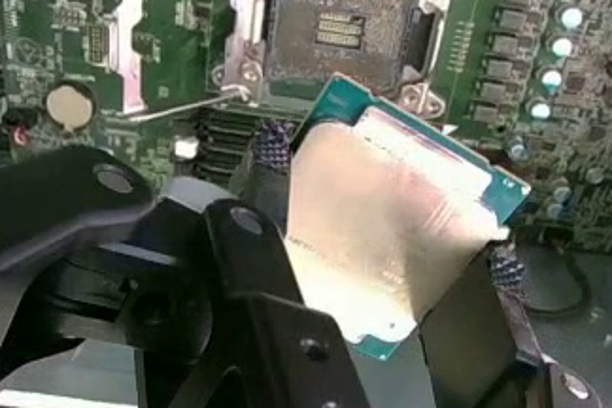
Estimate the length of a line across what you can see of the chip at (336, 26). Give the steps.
Physical span ~ 5.7 cm
Edge pixels: (271, 19), (408, 34)
Span in pixels = sqrt((408 - 271)**2 + (34 - 19)**2) = 138 px
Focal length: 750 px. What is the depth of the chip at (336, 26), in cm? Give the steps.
Distance = focal length * physical span / span in pixels = 750 * 5.7 / 138 = 31.0 cm
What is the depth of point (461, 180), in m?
0.141
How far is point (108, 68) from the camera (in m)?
0.325
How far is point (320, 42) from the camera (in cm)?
31.4
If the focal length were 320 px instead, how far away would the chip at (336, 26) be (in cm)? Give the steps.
Distance = focal length * physical span / span in pixels = 320 * 5.7 / 138 = 13.2 cm
